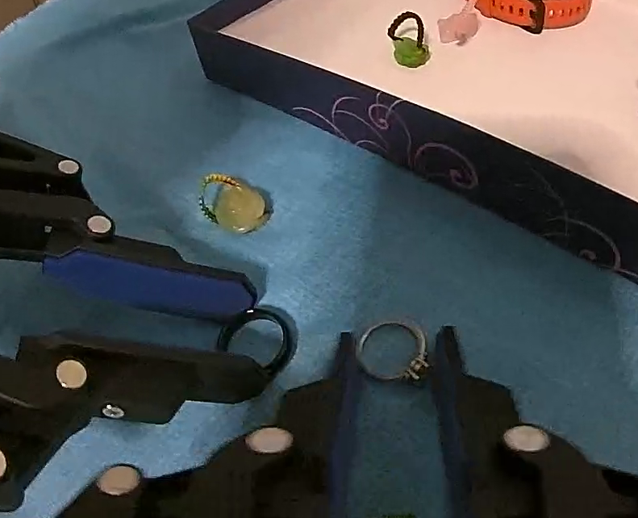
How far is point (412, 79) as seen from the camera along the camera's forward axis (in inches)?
7.73

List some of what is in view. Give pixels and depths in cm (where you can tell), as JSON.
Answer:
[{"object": "black ring", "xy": [257, 338]}, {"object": "pale green bead ring", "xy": [237, 206]}, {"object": "dark blue tray", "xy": [552, 193], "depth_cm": 12.4}, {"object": "silver ring", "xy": [394, 352]}]

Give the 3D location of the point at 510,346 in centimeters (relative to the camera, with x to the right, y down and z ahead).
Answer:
(5.0, 2.4, 12.4)

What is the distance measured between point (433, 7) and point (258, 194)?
14.7cm

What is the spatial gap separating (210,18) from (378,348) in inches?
6.78

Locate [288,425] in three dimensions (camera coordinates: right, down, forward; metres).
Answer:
(-0.006, 0.030, 0.086)

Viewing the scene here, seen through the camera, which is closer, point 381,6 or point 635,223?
point 635,223

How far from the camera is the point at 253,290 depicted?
0.143 meters

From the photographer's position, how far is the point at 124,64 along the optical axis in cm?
25.6

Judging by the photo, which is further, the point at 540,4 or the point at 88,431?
the point at 540,4

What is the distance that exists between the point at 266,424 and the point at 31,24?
0.402m

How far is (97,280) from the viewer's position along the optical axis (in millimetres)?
126

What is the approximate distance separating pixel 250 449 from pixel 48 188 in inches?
4.21

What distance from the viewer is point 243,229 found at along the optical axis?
0.161m

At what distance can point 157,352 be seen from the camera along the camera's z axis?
0.363 feet

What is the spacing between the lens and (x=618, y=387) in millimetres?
109

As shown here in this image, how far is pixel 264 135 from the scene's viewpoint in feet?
0.635

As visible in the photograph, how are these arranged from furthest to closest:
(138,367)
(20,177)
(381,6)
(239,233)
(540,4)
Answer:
(381,6)
(540,4)
(239,233)
(20,177)
(138,367)
